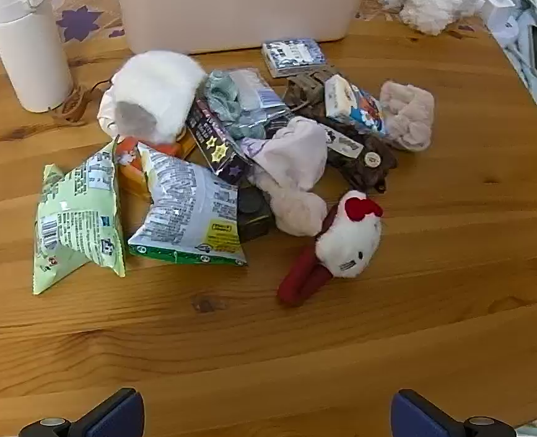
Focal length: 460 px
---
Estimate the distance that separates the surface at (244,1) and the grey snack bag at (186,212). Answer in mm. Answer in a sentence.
The surface at (244,1) and the grey snack bag at (186,212) are 249 mm apart.
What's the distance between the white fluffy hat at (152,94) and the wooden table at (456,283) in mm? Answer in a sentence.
As the crow flies, the white fluffy hat at (152,94) to the wooden table at (456,283) is 332 mm.
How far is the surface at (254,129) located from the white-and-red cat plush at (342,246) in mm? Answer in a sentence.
From the surface at (254,129) to the white-and-red cat plush at (342,246) it is 132 mm.
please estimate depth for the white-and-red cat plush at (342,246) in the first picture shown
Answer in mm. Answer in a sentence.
The depth of the white-and-red cat plush at (342,246) in the first picture shown is 382 mm.
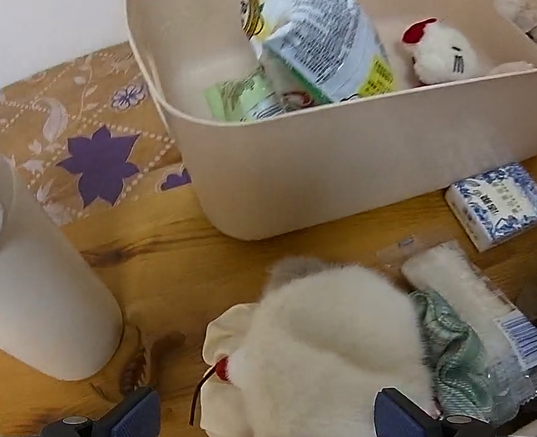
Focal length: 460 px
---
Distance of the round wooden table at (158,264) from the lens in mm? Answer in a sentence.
In camera coordinates, the round wooden table at (158,264) has a depth of 267 mm.
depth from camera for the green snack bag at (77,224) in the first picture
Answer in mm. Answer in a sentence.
The estimated depth of the green snack bag at (77,224) in the first picture from the camera is 330 mm.
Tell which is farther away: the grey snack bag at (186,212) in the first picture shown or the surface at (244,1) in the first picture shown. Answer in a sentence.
For the grey snack bag at (186,212) in the first picture shown versus the surface at (244,1) in the first picture shown, the deeper object is the surface at (244,1) in the first picture shown.
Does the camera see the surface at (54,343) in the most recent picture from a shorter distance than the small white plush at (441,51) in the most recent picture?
Yes.
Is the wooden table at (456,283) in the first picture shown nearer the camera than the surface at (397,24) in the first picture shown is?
Yes.
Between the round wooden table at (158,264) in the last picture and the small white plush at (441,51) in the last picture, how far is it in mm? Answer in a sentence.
In the real scene, the small white plush at (441,51) in the last picture and the round wooden table at (158,264) in the last picture are separated by 253 mm, point to point.
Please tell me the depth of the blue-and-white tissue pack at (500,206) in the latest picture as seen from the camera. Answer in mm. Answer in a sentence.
The blue-and-white tissue pack at (500,206) in the latest picture has a depth from the camera of 272 mm.
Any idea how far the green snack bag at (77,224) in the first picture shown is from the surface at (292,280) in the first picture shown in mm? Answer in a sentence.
Measured point to point, the green snack bag at (77,224) in the first picture shown and the surface at (292,280) in the first picture shown are 180 mm apart.
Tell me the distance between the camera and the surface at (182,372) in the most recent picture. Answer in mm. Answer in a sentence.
From the lens, the surface at (182,372) in the most recent picture is about 231 mm away.
